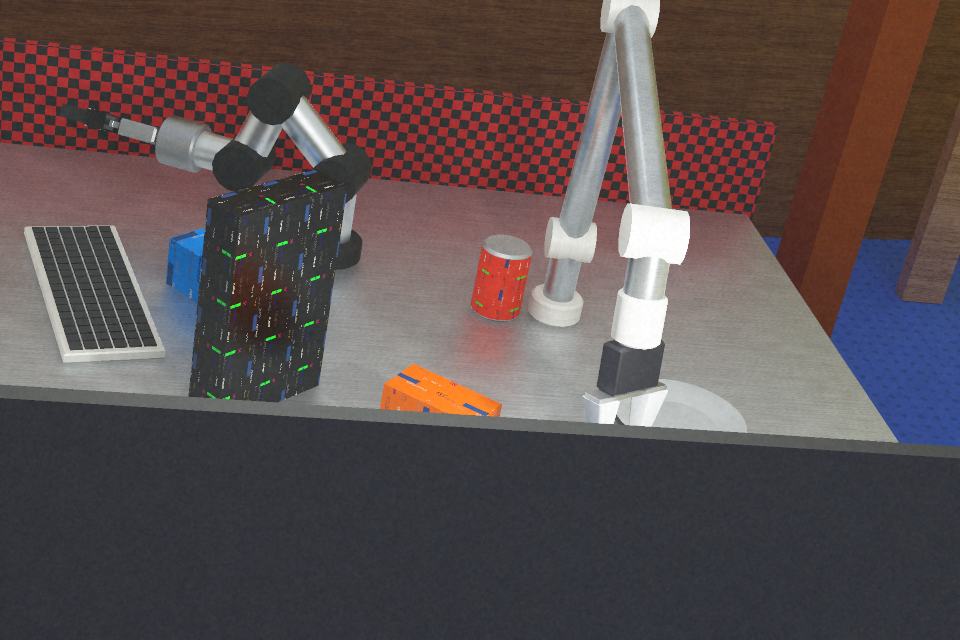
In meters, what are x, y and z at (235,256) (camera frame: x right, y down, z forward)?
(-0.283, -0.074, 1.796)

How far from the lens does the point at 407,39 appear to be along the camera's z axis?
430.4cm

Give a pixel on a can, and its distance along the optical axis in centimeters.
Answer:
(501, 278), 223.5 centimeters

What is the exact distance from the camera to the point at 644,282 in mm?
1706

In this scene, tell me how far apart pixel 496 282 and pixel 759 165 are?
0.72 metres

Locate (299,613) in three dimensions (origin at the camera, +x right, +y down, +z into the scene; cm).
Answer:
(-16.3, 26.5, 140.2)

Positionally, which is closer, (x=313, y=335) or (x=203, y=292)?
(x=203, y=292)

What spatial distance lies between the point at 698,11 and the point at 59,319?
114.49 inches

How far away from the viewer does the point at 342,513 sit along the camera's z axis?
4.437ft

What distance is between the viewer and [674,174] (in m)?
2.72

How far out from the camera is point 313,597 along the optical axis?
1395 millimetres

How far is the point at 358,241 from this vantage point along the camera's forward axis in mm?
2345

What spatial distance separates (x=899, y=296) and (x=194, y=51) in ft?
7.40

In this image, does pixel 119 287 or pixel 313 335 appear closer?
pixel 313 335

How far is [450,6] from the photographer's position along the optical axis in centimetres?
429.2

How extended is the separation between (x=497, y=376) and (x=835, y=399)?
505 mm

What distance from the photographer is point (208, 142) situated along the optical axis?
7.501 ft

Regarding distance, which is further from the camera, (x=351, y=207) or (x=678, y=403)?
(x=351, y=207)
